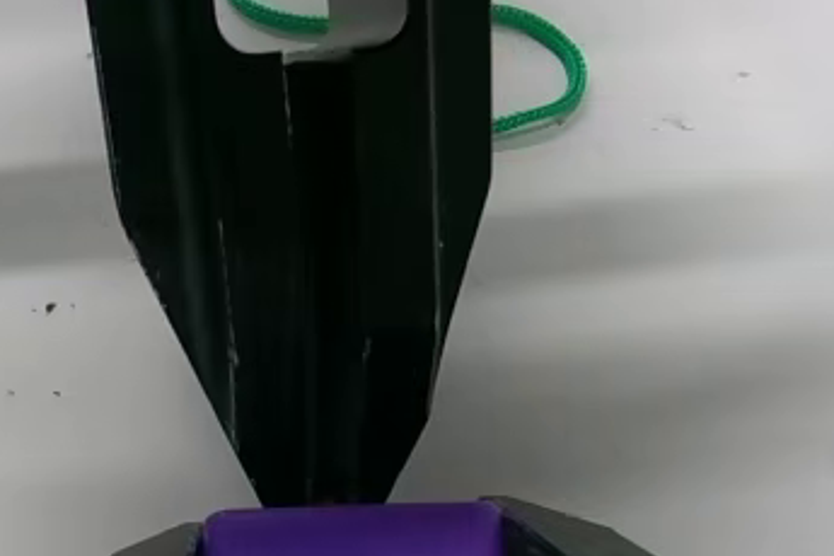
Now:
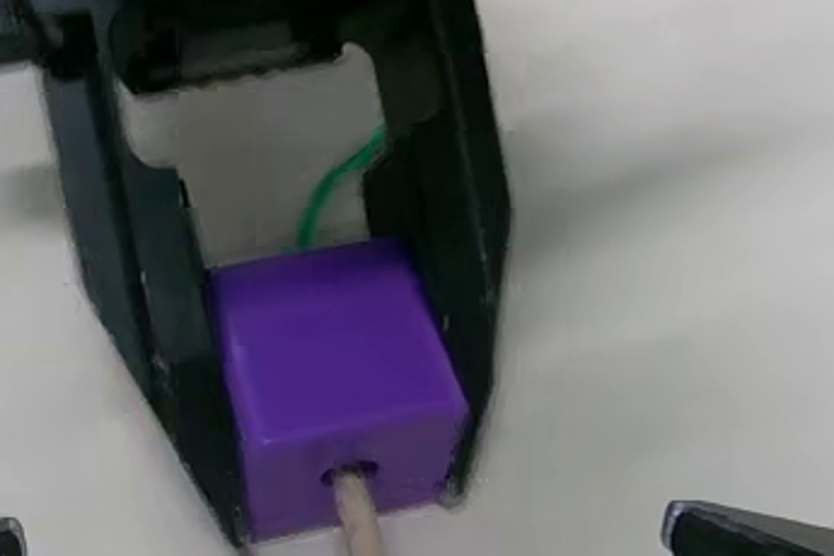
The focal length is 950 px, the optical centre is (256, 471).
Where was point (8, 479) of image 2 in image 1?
out of view
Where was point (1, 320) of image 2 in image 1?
out of view
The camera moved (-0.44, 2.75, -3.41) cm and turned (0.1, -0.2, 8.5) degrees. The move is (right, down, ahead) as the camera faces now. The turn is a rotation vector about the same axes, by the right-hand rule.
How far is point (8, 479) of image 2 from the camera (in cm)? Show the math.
Same point in image 1: out of view, so can't triangulate
Depth by eye ≈ 14.9 cm
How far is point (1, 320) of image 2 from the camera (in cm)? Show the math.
Same point in image 1: out of view, so can't triangulate
Depth by eye ≈ 16.6 cm
